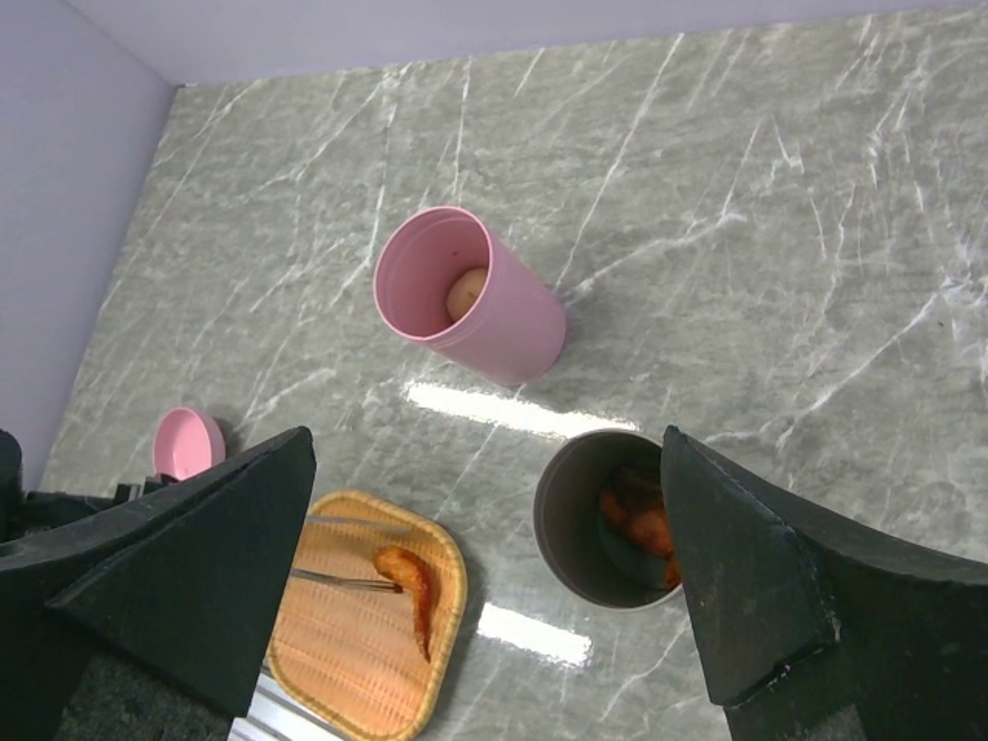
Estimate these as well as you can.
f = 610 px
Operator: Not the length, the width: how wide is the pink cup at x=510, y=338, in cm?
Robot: 9.6
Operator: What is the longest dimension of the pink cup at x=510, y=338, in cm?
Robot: 18.0
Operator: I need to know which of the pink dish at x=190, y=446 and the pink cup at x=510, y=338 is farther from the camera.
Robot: pink dish
